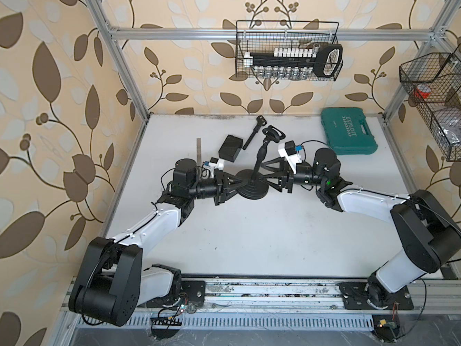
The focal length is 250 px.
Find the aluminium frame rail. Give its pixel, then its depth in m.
(219, 292), 0.766 m
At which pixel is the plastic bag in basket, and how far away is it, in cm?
(453, 125), 75.4 cm
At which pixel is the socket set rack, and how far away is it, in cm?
(325, 60), 85.1 cm
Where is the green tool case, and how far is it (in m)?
(347, 128), 1.107 m
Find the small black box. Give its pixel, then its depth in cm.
(229, 151), 104.8 cm
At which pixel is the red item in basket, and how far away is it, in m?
(422, 90), 0.890 m
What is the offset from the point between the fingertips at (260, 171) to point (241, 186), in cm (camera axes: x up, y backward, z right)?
-4.4, 1.5, -5.6
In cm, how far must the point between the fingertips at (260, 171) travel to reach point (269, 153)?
9.0
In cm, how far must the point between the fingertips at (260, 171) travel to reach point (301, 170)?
12.6
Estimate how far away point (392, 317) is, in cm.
71.5
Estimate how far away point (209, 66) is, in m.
1.05
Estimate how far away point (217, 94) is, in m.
1.17
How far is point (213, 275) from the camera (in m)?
0.80
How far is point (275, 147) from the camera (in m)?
0.71
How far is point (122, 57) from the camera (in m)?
1.02
